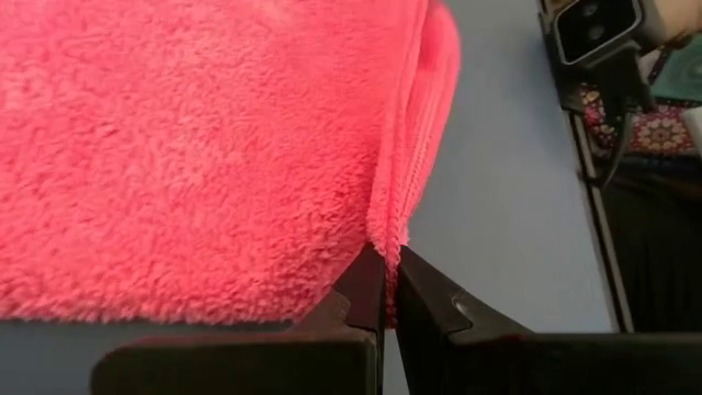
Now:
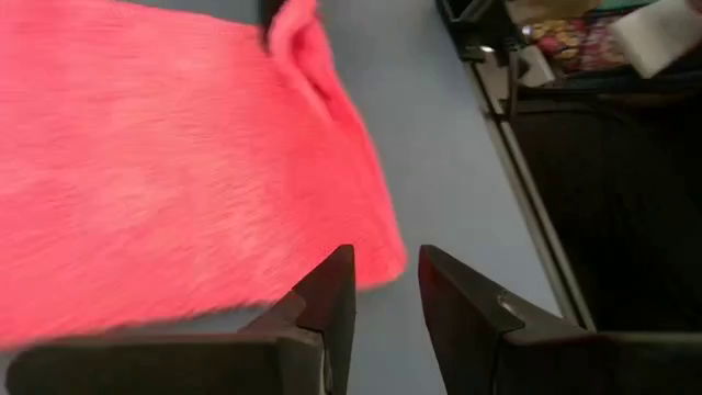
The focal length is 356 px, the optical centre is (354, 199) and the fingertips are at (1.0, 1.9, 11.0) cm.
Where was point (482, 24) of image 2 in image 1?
[596, 75]
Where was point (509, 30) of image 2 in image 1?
[634, 90]
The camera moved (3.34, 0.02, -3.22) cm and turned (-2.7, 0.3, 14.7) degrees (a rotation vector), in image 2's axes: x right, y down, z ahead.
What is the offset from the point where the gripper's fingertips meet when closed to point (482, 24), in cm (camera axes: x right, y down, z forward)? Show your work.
Same point in image 1: (596, 75)
Lens distortion: small
With the camera's turn undone = (596, 75) rotated by (2.7, -0.3, -14.7) degrees = (556, -2)
Shift in x = 556 − 482 = 74 px
Pixels from centre = 556 − 354 = 202 px
Depth = (focal length × move right − pixels from centre × move ahead) / shift = (356 × 3.34 − 202 × (-3.22)) / 74 = (1189.04 − (-650.44)) / 74 = 1839.48 / 74 = 24.9 cm
Right of the camera ≈ 9.0 cm
Down from the camera ≈ -12.4 cm
Offset = (right, down, depth) − fingertips = (9.0, -12.4, 24.9) − (1.0, 1.9, 11.0) = (8.0, -14.3, 13.9) cm
Would the fingertips close on that exact spot? no
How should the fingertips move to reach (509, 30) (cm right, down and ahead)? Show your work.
Same point in image 1: (634, 90)
Lens distortion: small
With the camera's turn undone = (634, 90) rotated by (2.7, -0.3, -14.7) degrees = (597, 3)
Shift in x = 597 − 509 = 88 px
Pixels from centre = 597 − 354 = 243 px
Depth = (focal length × move right − pixels from centre × move ahead) / shift = (356 × 3.34 − 243 × (-3.22)) / 88 = (1189.04 − (-782.46)) / 88 = 1971.5 / 88 = 22.4 cm
Right of the camera ≈ 9.9 cm
Down from the camera ≈ -10.8 cm
Offset = (right, down, depth) − fingertips = (9.9, -10.8, 22.4) − (1.0, 1.9, 11.0) = (8.9, -12.7, 11.4) cm
Would the fingertips close on that exact spot? no
